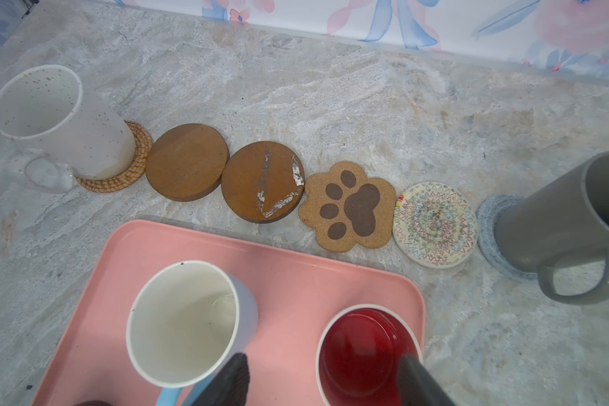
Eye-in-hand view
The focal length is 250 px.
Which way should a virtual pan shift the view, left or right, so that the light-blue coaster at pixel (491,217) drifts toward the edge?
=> left
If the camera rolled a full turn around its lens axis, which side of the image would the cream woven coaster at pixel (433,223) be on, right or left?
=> right
